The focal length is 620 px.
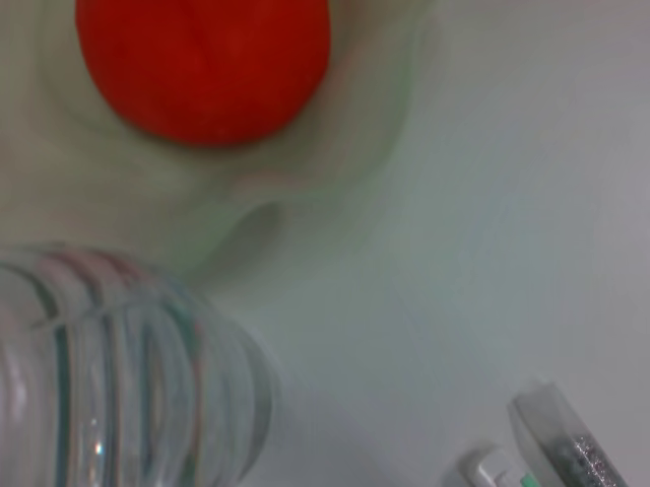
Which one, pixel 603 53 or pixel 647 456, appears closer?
pixel 647 456

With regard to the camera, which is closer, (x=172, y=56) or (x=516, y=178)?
(x=172, y=56)

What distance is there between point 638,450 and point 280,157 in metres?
0.16

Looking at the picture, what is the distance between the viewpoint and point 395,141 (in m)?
0.23

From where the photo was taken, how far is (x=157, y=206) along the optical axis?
22.9 centimetres

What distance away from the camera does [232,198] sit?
0.23m

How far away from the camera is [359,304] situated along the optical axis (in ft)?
0.72

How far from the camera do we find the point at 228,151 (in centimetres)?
23.3

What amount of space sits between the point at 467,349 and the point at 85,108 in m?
0.17

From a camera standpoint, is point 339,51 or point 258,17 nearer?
point 258,17

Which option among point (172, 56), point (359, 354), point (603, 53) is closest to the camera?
point (172, 56)

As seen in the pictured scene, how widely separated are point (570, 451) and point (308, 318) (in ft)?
0.32

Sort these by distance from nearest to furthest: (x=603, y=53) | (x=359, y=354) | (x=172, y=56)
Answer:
(x=172, y=56) → (x=359, y=354) → (x=603, y=53)

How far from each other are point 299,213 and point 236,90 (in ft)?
0.17

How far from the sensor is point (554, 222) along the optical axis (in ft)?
0.74

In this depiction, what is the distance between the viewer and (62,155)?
0.769 feet

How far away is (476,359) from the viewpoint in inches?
8.48

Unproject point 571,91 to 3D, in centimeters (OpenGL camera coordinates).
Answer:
(9.7, 5.9, -23.9)

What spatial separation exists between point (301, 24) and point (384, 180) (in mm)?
63

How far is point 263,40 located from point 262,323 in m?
0.10

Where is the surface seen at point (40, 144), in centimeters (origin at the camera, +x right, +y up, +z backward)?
(-10.5, 3.8, -23.5)

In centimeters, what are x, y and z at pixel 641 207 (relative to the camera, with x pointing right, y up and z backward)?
(11.8, 1.4, -22.7)

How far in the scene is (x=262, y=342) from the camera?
0.714 ft
